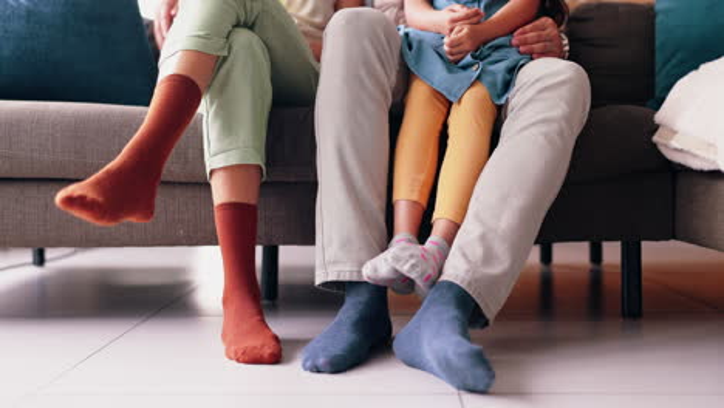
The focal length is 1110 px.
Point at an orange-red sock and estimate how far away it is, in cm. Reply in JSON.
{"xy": [243, 288], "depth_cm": 163.9}
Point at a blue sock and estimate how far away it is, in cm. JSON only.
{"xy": [446, 340], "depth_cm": 143.7}
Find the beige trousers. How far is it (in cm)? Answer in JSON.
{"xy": [495, 189], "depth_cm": 157.2}
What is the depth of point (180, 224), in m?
1.87
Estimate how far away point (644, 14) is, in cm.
227.0
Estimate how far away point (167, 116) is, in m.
1.56
